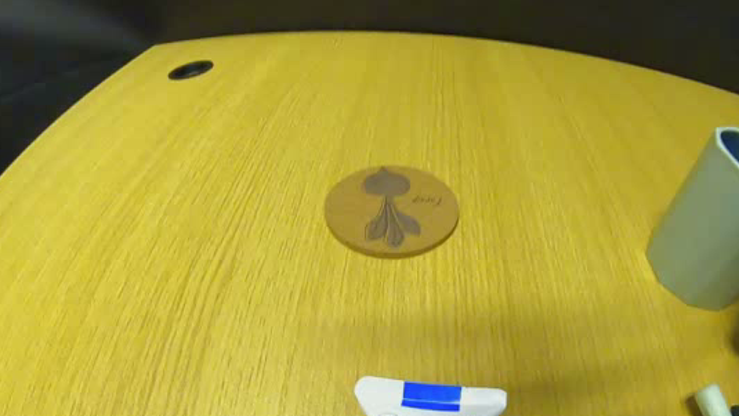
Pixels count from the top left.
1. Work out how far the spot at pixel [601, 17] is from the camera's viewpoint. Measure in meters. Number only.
0.482
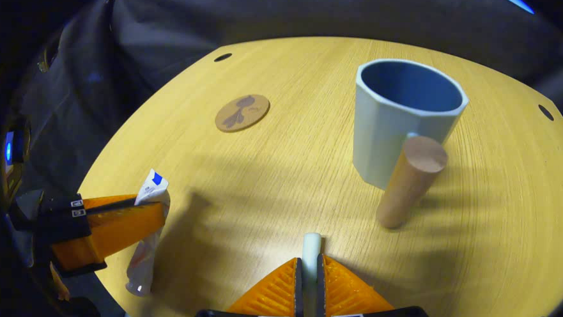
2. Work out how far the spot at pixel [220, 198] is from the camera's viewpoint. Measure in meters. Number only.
0.208
